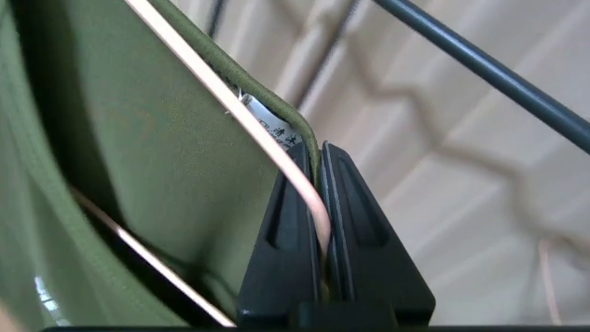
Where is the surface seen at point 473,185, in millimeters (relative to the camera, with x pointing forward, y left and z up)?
(516, -309, -33)

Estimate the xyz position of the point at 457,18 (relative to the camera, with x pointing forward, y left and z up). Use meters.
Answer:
(0.427, -0.232, 0.212)

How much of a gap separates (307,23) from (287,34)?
0.137 ft

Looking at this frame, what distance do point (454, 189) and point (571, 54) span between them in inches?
9.97

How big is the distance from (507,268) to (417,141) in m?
0.274

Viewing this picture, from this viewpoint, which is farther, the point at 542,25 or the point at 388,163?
the point at 388,163

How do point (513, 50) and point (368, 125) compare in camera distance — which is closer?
point (513, 50)

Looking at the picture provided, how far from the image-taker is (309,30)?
0.573 metres

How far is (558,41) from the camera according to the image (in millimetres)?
380

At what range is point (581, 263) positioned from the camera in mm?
471

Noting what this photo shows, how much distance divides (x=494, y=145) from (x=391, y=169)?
0.178 meters

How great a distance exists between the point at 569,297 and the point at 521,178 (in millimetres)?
224

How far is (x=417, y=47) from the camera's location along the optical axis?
47.3 centimetres

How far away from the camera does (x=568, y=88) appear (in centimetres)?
40.2

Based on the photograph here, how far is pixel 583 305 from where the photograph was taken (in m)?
0.489

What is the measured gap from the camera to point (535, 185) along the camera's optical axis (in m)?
0.463

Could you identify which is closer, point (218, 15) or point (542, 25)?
point (542, 25)

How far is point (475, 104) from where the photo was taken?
1.486 ft

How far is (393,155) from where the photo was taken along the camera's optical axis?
0.581 meters

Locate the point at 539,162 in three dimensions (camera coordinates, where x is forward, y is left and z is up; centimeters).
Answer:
(45.1, -37.0, 0.5)

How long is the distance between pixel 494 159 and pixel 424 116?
13.0 cm
